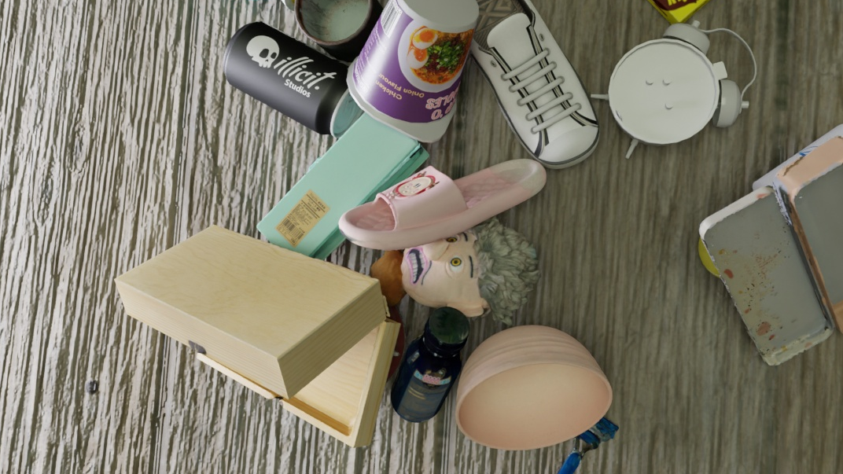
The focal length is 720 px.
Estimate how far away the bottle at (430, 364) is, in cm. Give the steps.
Edges: (458, 310), (403, 419)
Real size ~ 12.0 cm
Apparent size = sqrt((458 - 403)**2 + (419 - 310)**2) = 122 px
Depth = focal length * real size / apparent size = 720 * 12.0 / 122 = 70.8 cm
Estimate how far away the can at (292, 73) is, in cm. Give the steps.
Edges: (226, 44), (361, 114)
Real size ~ 16.6 cm
Apparent size = sqrt((361 - 226)**2 + (114 - 44)**2) = 152 px
Depth = focal length * real size / apparent size = 720 * 16.6 / 152 = 78.6 cm
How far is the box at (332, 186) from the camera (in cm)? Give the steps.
Edges: (282, 247), (399, 133)
Real size ~ 17.3 cm
Apparent size = sqrt((399 - 282)**2 + (247 - 133)**2) = 163 px
Depth = focal length * real size / apparent size = 720 * 17.3 / 163 = 76.4 cm
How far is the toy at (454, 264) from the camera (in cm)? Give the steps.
Edges: (373, 263), (534, 287)
Real size ~ 16.4 cm
Apparent size = sqrt((534 - 373)**2 + (287 - 263)**2) = 163 px
Depth = focal length * real size / apparent size = 720 * 16.4 / 163 = 72.4 cm
